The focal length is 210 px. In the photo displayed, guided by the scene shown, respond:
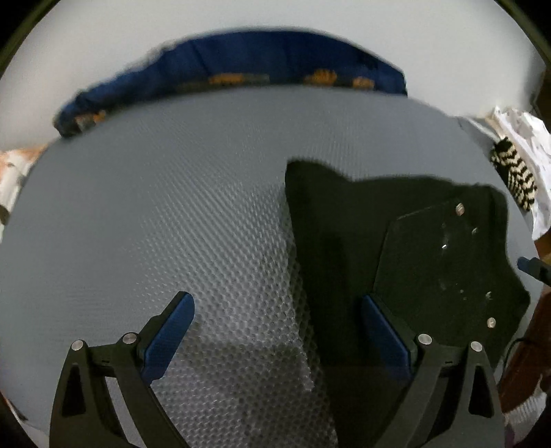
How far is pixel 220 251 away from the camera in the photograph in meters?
0.155

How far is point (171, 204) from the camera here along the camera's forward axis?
6.93 inches

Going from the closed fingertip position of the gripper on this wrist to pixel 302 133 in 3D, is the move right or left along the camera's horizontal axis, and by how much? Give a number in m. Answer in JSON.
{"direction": "right", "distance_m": 0.033}

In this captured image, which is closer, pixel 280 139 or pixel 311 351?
pixel 311 351

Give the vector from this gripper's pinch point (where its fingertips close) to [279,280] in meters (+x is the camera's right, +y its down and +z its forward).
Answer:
(0.003, -0.001, 0.013)

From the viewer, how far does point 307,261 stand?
13.6 centimetres

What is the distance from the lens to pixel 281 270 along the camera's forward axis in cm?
14.8

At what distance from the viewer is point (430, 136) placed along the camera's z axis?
0.293 metres

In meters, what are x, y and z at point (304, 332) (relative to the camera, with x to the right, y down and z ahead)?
(0.018, 0.065, 0.124)

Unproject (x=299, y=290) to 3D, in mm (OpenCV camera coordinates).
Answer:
(16, 40, 140)

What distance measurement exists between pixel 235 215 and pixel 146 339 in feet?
0.404

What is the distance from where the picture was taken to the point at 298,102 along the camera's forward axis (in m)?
0.286

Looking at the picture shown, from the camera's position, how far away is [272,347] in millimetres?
118

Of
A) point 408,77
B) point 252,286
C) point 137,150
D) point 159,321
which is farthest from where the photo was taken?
point 408,77

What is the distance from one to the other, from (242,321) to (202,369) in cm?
4.3

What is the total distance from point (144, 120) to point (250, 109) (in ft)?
0.567

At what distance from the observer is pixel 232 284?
0.463 feet

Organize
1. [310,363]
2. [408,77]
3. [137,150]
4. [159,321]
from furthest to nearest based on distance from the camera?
[408,77] → [137,150] → [310,363] → [159,321]

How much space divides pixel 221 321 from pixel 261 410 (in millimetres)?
65

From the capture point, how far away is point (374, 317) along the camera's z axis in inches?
3.75

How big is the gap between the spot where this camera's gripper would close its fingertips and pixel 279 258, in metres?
0.027

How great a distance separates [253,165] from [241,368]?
0.179 m

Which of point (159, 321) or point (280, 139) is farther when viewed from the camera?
point (280, 139)

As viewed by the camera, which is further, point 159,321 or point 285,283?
point 285,283

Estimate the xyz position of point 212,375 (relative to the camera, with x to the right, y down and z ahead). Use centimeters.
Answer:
(-3.9, 8.9, 10.5)

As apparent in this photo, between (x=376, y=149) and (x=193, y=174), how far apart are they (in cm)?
22.4

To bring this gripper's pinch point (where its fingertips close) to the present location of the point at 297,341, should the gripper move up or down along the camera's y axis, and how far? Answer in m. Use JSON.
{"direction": "down", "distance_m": 0.034}
